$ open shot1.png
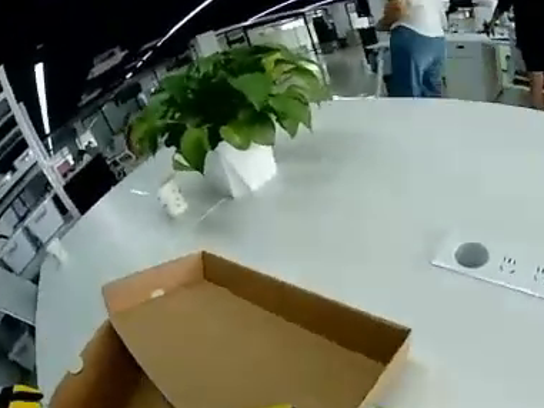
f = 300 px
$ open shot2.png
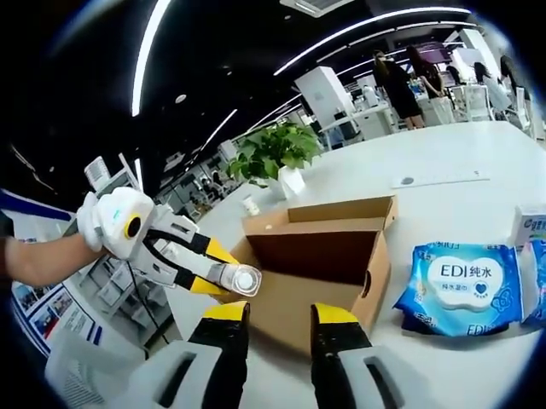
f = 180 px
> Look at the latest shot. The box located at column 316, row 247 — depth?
27.6 cm
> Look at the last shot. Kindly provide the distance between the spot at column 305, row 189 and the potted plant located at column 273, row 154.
20.4 cm
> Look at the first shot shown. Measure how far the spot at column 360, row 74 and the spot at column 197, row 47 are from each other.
349.6 cm
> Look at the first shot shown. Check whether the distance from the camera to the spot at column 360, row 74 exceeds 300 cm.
Yes
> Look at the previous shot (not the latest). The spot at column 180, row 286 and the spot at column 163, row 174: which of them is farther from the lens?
The spot at column 163, row 174
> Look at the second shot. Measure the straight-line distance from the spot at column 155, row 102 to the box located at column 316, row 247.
343.0 cm
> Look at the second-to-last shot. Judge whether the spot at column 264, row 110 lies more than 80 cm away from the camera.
No
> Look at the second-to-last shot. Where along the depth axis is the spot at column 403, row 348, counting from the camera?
19.2 cm
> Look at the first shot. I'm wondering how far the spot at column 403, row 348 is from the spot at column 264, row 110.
44.3 cm
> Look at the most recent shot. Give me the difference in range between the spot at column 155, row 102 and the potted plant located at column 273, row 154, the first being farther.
138.4 cm
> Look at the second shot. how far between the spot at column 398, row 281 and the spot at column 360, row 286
5.9 cm
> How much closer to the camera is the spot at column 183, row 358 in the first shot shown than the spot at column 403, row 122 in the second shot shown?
185.9 cm
